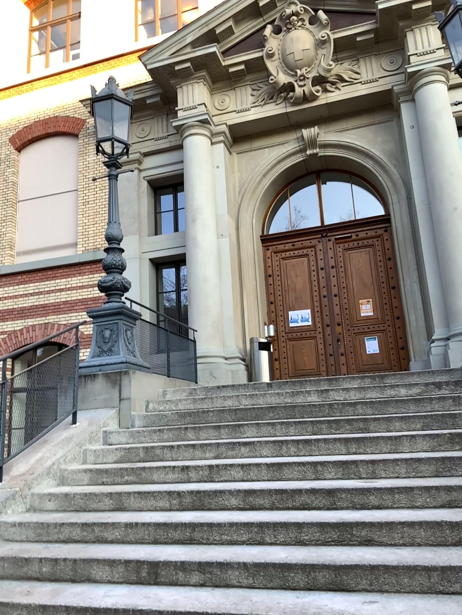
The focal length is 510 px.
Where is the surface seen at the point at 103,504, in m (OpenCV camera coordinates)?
(-0.89, 1.43, 3.60)

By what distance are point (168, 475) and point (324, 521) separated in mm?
1338

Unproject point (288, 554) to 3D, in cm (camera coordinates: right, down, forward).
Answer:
(31, 133, 267)

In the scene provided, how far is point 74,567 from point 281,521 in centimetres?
122

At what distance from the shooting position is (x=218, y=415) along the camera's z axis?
4.89m

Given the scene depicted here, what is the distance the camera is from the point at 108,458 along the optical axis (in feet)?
14.1

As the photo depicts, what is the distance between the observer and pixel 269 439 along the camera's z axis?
13.9 feet

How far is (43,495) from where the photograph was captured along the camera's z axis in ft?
12.6

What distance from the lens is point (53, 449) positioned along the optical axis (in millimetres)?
4320

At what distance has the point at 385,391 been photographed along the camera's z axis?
15.4 feet

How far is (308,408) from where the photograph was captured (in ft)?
15.4

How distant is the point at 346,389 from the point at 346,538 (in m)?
2.20

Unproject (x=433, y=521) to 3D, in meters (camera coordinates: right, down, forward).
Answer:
(1.12, 1.22, 2.82)

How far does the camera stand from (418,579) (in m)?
2.44

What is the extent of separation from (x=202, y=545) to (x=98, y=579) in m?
0.59

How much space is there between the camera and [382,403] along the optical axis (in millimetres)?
4488
